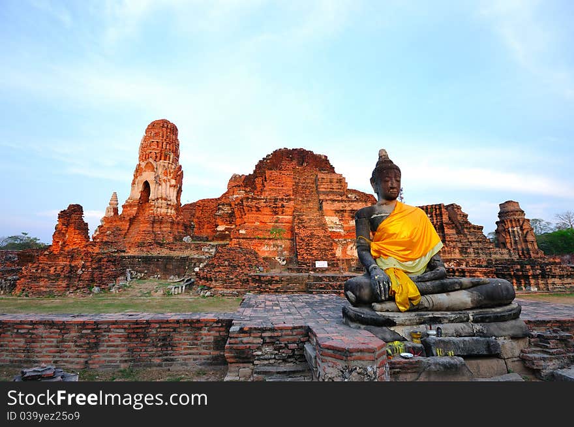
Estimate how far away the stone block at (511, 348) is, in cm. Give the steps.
Edge pixels: (497, 341), (528, 340)
True span ≈ 35.5 cm
Span in pixels = √((528 - 497)² + (341 - 340)²) = 31 px
Focal length ≈ 290 px
Depth = focal length · true span / span in pixels = 290 · 35.5 / 31 = 332.1 cm
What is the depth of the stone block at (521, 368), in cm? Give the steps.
Edge pixels: (509, 358), (530, 381)
True span ≈ 34.8 cm
Span in pixels = √((530 - 509)² + (381 - 358)²) = 31 px
Depth = focal length · true span / span in pixels = 290 · 34.8 / 31 = 325.5 cm
